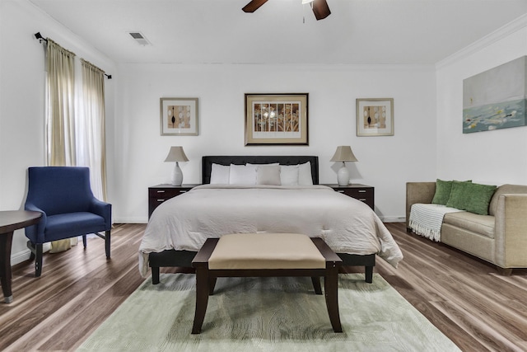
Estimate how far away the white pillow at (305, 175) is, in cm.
443.8
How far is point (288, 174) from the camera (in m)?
4.324
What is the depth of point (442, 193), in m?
3.908
